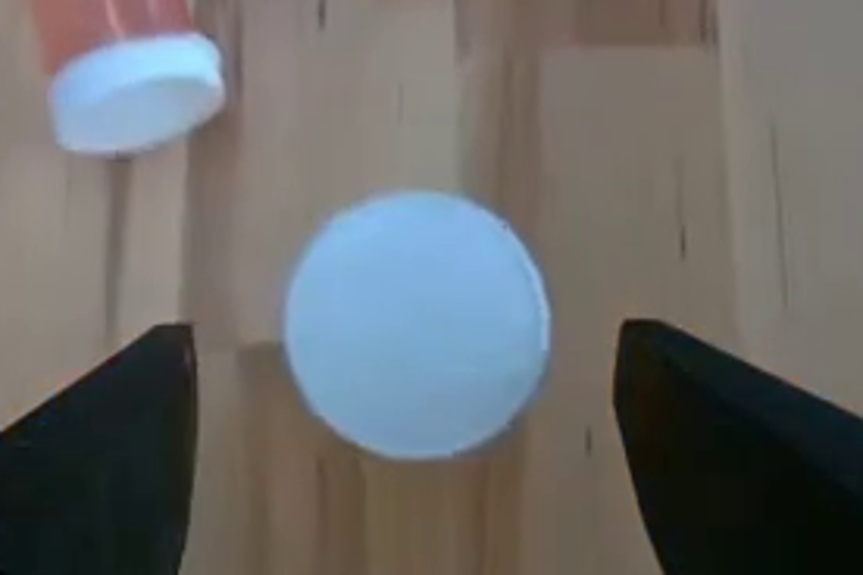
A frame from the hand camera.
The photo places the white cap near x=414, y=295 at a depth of 101 millimeters.
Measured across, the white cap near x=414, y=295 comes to 26 millimeters.
